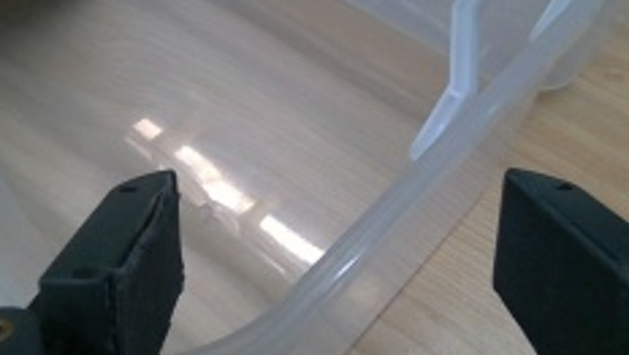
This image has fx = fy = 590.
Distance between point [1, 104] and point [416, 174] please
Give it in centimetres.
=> 21.1 centimetres
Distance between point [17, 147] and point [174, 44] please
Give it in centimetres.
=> 8.7 centimetres
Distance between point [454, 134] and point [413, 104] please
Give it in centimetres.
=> 14.0 centimetres
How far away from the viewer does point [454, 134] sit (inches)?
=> 5.0 inches
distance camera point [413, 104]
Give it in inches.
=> 10.4 inches
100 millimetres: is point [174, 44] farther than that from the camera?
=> yes
